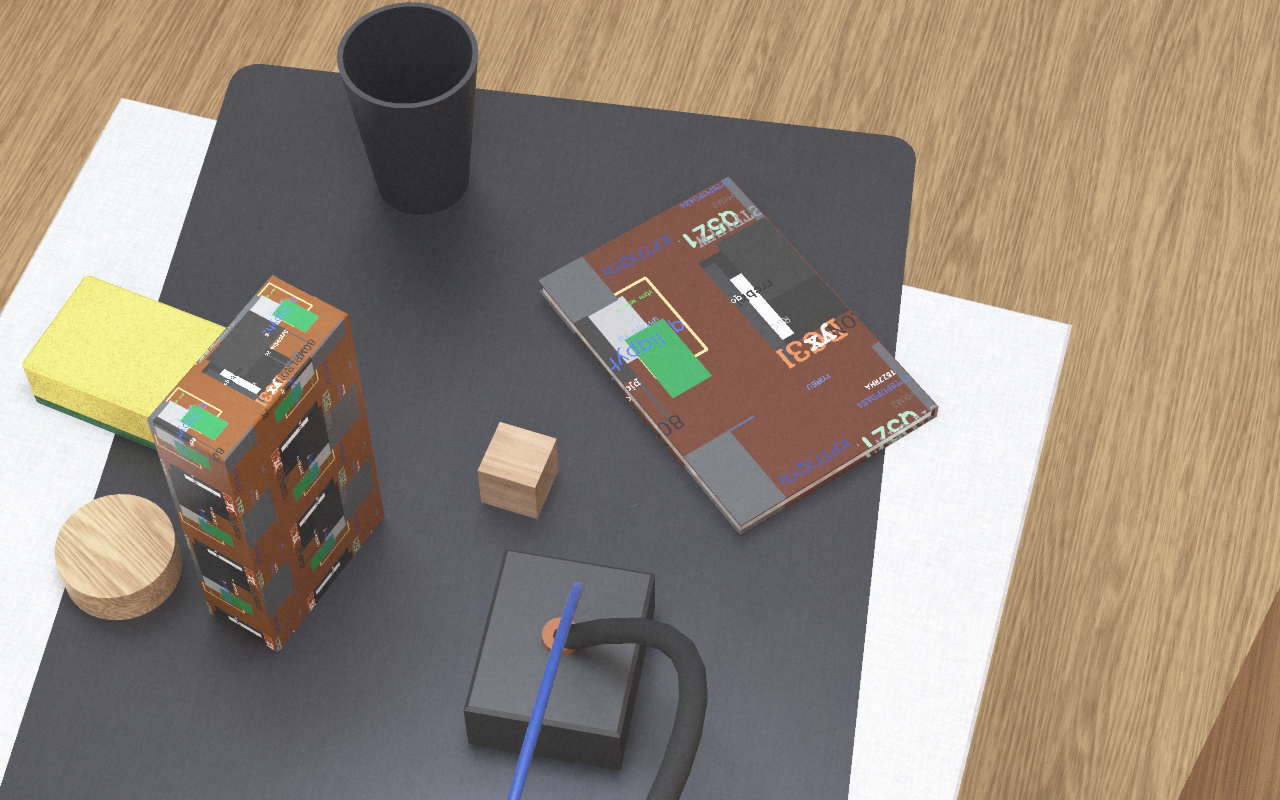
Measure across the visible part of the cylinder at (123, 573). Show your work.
Physical size ≈ 6.3 cm
Endpoints: (98, 498), (137, 615)
Apparent size = √((137 − 98)² + (615 − 498)²) = 123 px
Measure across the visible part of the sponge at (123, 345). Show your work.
Physical size ≈ 7.1 cm
Endpoints: (92, 424), (143, 296)
Apparent size = √((143 − 92)² + (424 − 296)²) = 138 px
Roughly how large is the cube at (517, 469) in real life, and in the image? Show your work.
Physical size ≈ 4.1 cm
Endpoints: (506, 509), (529, 431)
Apparent size = √((529 − 506)² + (509 − 431)²) = 81 px
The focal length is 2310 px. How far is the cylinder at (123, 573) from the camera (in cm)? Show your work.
Depth = focal length × physical size / apparent size = 2310 × 6.3 / 123 = 118.3 cm
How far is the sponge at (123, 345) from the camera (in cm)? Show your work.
Depth = focal length × physical size / apparent size = 2310 × 7.1 / 138 = 118.8 cm
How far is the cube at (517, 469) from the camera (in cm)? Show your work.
Depth = focal length × physical size / apparent size = 2310 × 4.1 / 81 = 116.9 cm
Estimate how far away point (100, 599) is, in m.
1.109
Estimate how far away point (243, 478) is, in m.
0.994
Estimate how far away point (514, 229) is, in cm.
125.9
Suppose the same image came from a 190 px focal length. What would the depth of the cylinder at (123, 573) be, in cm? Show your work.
Depth = focal length × physical size / apparent size = 190 × 6.3 / 123 = 9.7 cm
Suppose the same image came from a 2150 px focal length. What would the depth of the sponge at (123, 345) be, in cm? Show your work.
Depth = focal length × physical size / apparent size = 2150 × 7.1 / 138 = 110.6 cm
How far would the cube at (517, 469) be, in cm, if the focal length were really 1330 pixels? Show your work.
Depth = focal length × physical size / apparent size = 1330 × 4.1 / 81 = 67.3 cm
